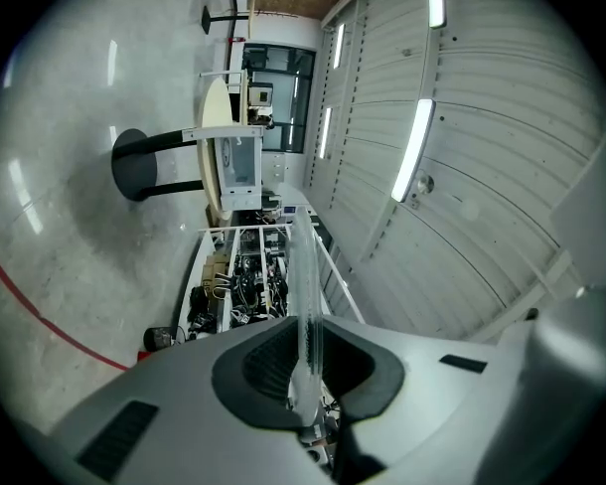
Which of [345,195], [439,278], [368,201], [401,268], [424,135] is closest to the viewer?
[424,135]

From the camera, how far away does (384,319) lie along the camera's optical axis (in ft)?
7.030

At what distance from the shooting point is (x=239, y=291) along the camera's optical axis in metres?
1.504

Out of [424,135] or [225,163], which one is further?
[424,135]

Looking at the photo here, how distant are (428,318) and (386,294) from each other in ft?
2.716

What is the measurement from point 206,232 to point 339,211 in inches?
120.51

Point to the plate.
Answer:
(307, 287)

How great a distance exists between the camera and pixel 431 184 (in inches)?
46.67

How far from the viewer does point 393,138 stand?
1888mm

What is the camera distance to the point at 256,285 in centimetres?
176.6

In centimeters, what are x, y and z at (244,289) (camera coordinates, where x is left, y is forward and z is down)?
(64.4, 156.2, 52.4)

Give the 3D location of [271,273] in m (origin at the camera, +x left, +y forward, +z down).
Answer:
(0.373, 1.749, 0.374)

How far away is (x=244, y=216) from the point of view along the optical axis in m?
5.156

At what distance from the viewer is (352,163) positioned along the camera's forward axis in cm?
302.7

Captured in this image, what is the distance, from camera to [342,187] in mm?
3557

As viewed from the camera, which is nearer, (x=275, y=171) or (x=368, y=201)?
(x=368, y=201)

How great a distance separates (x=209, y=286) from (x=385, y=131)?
11.622 ft

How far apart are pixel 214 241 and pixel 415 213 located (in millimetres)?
3430
